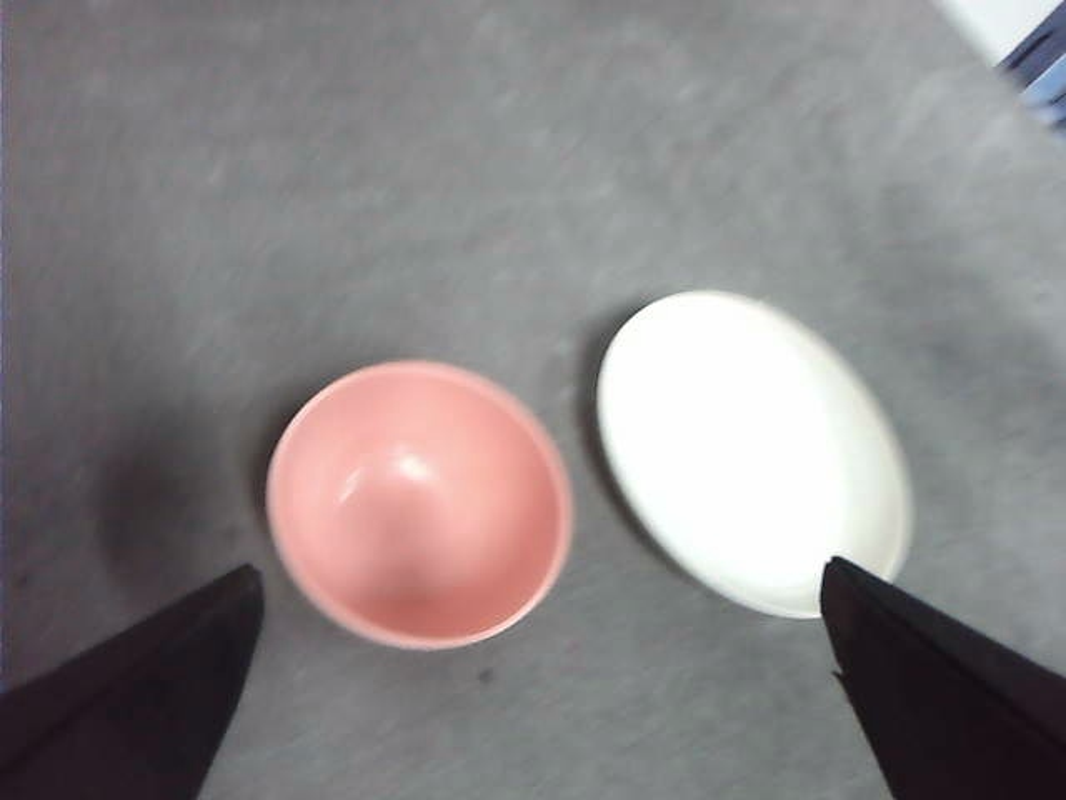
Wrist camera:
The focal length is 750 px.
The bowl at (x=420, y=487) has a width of 12 cm.
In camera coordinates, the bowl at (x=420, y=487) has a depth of 35 cm.
